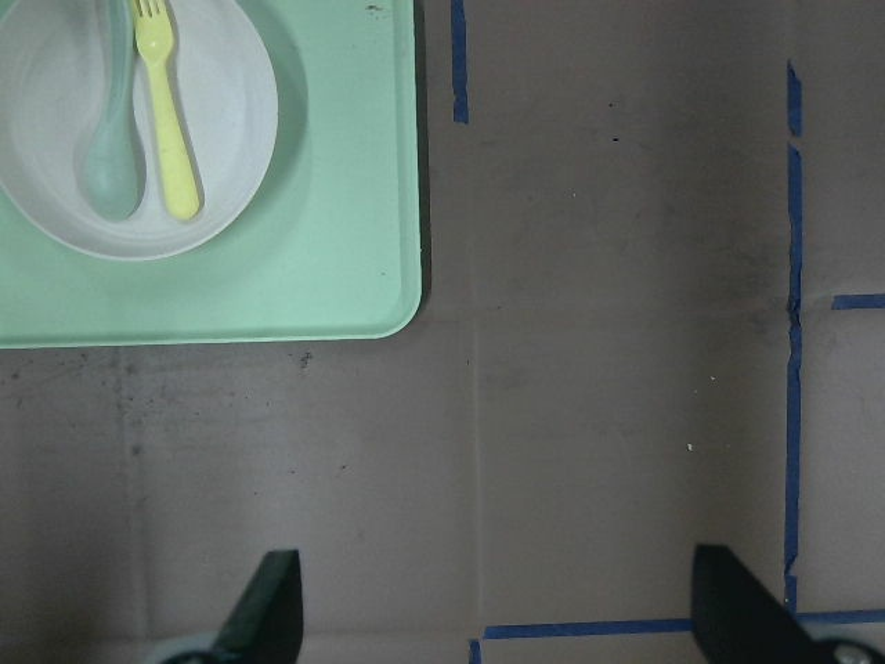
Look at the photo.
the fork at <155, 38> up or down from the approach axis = up
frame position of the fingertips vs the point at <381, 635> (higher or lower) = higher
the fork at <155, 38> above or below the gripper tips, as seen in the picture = above
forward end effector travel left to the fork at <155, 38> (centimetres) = 29.6
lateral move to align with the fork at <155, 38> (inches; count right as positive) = -8.3
